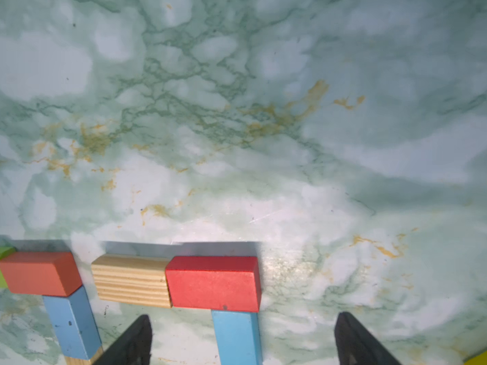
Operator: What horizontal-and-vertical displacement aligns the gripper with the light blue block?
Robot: 0.1 centimeters left and 6.5 centimeters down.
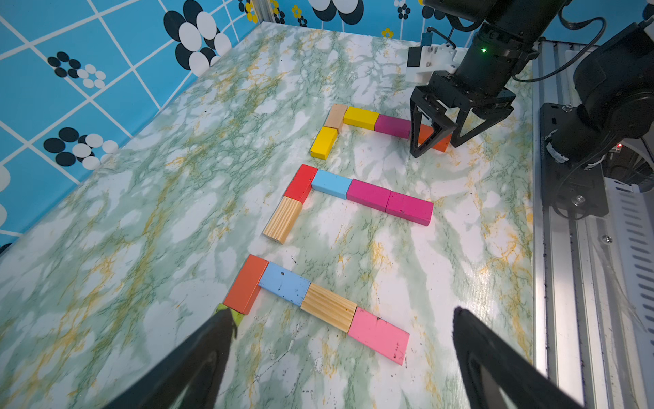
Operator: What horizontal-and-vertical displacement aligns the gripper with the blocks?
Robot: 4.5 centimeters right and 14.9 centimeters down.
